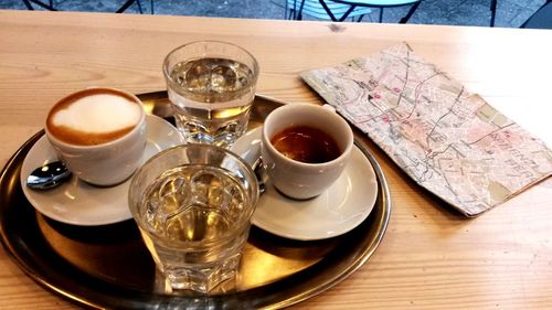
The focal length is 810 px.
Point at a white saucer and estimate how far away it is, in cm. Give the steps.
Position in the image: (85, 194)
Edges: (34, 206), (183, 142)
Size in pixels = √((183 − 34)² + (206 − 142)²) = 162 px
Actual size ≈ 12.7 cm
Depth = focal length × actual size / size in pixels = 810 × 12.7 / 162 = 63.5 cm
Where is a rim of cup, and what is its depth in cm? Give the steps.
Position in the image: (105, 143)
Edges: (44, 130), (144, 109)
Size in pixels = √((144 − 44)² + (130 − 109)²) = 102 px
Actual size ≈ 7.8 cm
Depth = focal length × actual size / size in pixels = 810 × 7.8 / 102 = 61.9 cm
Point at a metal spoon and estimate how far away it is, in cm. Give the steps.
Position in the image: (48, 175)
Edges: (27, 183), (67, 169)
Size in pixels = √((67 − 27)² + (183 − 169)²) = 42 px
Actual size ≈ 3.4 cm
Depth = focal length × actual size / size in pixels = 810 × 3.4 / 42 = 65.6 cm
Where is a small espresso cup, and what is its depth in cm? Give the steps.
Position in the image: (98, 134)
Edges: (55, 104), (139, 163)
Size in pixels = √((139 − 55)² + (163 − 104)²) = 103 px
Actual size ≈ 7.9 cm
Depth = focal length × actual size / size in pixels = 810 × 7.9 / 103 = 62.1 cm
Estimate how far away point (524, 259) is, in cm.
65.1
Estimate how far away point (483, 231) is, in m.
0.67
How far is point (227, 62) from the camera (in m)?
0.74
